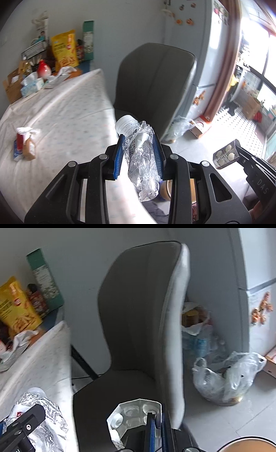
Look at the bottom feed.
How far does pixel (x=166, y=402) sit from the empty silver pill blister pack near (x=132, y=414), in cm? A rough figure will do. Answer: approx. 33 cm
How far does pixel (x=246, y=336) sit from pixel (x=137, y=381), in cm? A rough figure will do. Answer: approx. 61 cm
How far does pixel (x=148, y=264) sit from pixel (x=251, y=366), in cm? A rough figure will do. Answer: approx. 68 cm
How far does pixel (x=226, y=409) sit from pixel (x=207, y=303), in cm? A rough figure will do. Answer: approx. 62 cm
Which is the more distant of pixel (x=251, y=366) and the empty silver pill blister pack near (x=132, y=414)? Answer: pixel (x=251, y=366)
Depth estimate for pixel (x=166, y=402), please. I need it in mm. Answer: approx. 435 mm
